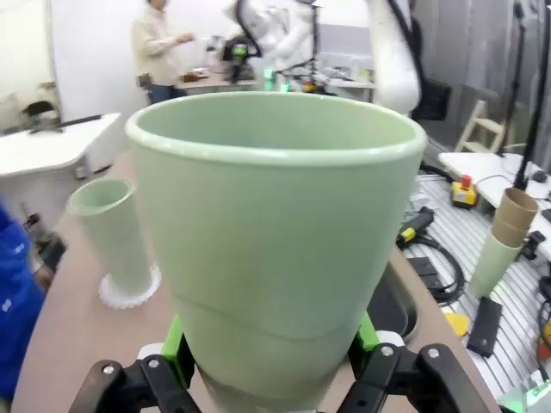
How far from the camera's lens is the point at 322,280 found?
64 millimetres

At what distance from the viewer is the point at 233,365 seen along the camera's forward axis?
0.280 feet

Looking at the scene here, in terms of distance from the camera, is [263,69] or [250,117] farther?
[263,69]

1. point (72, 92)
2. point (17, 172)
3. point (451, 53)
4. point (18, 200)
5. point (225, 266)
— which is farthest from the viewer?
point (451, 53)

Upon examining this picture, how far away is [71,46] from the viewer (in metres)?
1.987

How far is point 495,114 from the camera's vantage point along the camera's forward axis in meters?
2.456

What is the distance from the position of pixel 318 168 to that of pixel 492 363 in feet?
2.073

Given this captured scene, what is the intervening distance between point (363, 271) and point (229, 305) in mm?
32

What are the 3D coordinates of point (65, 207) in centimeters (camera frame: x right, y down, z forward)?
(-174.8, -1.6, 222.0)

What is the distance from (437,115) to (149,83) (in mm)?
2408

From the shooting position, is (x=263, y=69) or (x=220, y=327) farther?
(x=263, y=69)

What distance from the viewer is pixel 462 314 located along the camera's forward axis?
547 millimetres

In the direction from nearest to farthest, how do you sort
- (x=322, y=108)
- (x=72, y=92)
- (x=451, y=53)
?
(x=322, y=108)
(x=72, y=92)
(x=451, y=53)

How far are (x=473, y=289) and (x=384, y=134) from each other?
67.6 centimetres

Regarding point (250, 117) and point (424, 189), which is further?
point (424, 189)

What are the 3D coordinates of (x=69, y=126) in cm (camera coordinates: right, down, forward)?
(-94.7, -38.4, 120.0)

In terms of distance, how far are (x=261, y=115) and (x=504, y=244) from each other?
0.598 m

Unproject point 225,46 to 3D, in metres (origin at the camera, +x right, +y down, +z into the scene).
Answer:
(-0.139, -0.481, 0.831)

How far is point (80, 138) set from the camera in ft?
3.435

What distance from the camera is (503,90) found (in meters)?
2.270

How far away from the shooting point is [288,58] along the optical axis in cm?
198.6

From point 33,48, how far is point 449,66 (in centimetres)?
494.6

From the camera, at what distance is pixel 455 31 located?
102.92 inches
